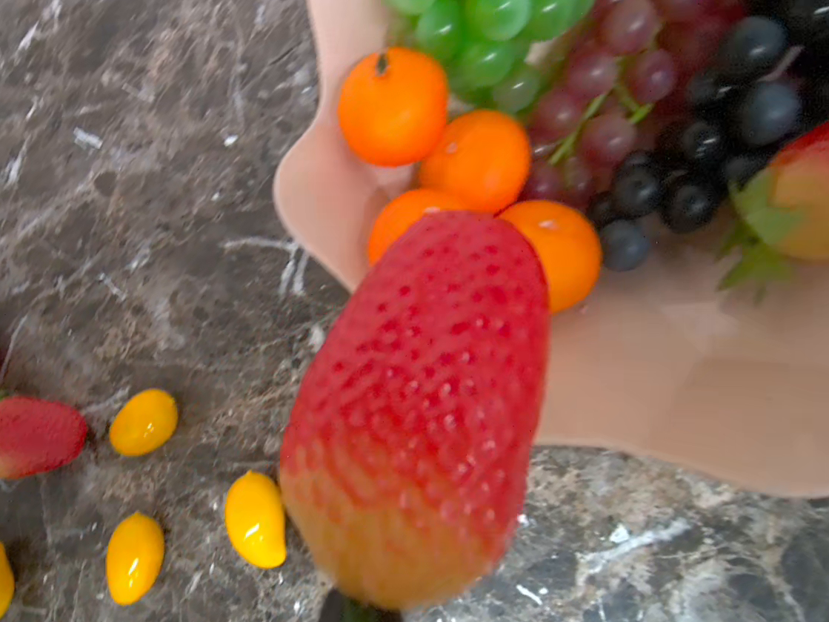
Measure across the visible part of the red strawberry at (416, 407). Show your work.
Physical span ≈ 3.6 cm
Edges: (301, 385), (536, 430)
Span in the image = √((536 - 301)² + (430 - 385)²) = 239 px
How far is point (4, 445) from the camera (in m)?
0.26
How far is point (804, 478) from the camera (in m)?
0.12
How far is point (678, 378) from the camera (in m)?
0.17
